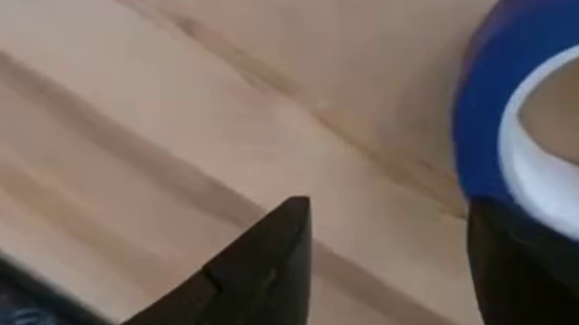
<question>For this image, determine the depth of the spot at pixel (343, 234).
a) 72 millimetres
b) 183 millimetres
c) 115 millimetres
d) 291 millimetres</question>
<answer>b) 183 millimetres</answer>
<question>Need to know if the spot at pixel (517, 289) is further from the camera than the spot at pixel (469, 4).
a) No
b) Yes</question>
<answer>a) No</answer>
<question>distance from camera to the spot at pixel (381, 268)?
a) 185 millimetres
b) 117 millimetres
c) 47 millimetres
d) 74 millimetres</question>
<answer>a) 185 millimetres</answer>
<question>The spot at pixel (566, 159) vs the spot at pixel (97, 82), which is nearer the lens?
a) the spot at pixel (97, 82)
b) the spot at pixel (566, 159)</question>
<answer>b) the spot at pixel (566, 159)</answer>
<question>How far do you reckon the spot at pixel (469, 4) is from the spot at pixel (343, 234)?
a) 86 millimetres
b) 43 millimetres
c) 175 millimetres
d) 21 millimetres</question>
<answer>a) 86 millimetres</answer>
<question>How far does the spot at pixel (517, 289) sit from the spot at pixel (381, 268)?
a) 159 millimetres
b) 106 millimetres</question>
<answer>b) 106 millimetres</answer>
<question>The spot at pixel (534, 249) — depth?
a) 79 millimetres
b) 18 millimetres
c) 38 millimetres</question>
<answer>a) 79 millimetres</answer>
